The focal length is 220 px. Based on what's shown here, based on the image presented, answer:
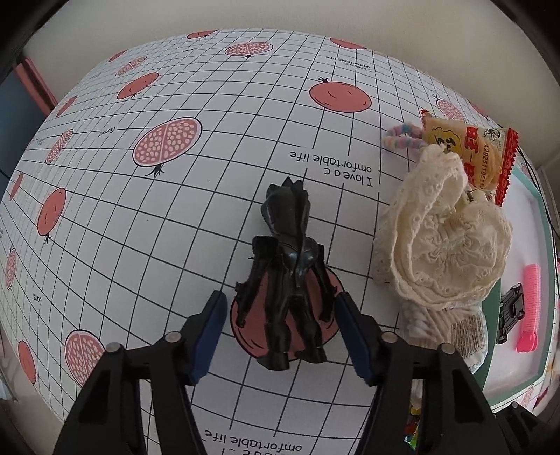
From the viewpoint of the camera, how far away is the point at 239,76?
0.193 metres

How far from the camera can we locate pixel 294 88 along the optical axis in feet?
0.605

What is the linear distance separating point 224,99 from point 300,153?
0.345 ft

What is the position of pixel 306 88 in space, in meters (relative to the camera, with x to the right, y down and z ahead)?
(0.029, -0.160, 0.185)

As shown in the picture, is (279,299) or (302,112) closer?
(279,299)

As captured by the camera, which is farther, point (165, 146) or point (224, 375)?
point (165, 146)

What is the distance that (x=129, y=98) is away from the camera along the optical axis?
0.628ft

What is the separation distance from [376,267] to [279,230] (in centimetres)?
6.6

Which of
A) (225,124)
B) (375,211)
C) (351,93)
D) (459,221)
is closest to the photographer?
(459,221)

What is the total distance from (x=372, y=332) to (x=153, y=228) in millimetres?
148

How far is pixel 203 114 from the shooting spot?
0.561ft

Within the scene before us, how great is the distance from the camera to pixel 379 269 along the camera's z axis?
0.121 meters

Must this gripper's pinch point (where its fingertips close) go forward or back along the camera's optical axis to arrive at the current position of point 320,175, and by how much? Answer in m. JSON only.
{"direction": "forward", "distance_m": 0.019}

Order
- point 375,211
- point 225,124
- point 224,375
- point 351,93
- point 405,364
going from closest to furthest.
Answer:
point 405,364 < point 224,375 < point 375,211 < point 225,124 < point 351,93

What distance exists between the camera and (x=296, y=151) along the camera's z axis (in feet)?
0.512

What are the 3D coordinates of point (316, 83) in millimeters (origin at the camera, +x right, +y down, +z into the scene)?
(42, -174, 190)

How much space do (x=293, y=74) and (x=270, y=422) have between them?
321 millimetres

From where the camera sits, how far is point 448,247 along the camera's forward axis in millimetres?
85

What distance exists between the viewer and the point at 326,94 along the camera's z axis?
7.19 inches

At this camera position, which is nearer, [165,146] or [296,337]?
[296,337]

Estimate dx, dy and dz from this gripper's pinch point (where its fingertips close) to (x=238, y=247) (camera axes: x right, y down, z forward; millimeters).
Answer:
(-25, -30, 2)

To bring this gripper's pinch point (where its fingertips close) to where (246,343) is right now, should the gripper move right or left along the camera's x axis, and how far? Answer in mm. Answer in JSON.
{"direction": "left", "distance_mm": 19}

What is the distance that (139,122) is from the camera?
0.565 feet

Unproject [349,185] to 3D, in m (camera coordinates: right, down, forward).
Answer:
(0.051, -0.040, 0.148)

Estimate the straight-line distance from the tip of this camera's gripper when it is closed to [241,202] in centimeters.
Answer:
6.6

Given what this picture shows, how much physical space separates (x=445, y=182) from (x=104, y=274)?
22.5 centimetres
